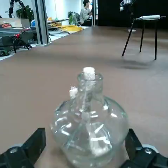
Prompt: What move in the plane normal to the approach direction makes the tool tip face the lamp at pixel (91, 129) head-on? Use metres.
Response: right: 0.007 metres, then up: 0.018 metres

